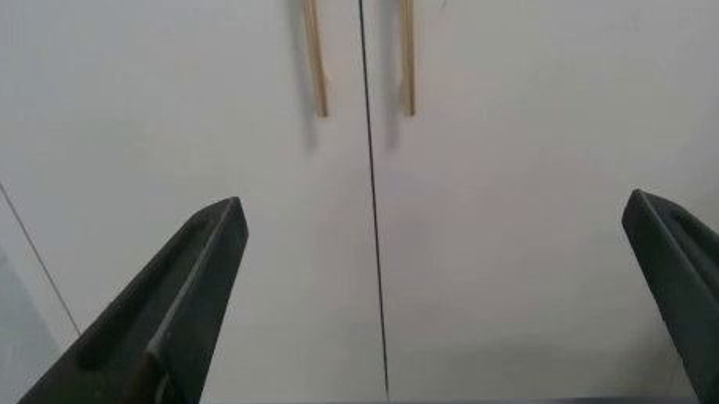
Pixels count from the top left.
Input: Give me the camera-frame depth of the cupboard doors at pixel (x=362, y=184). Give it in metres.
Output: 0.518 m
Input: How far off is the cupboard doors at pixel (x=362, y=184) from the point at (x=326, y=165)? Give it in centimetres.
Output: 4.0 cm
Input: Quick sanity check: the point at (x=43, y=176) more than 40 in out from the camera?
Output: No
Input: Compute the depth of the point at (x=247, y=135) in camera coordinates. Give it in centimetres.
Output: 49.8 cm
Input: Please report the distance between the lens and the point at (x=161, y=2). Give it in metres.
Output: 0.441 m
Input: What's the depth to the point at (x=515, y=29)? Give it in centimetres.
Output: 43.1 cm
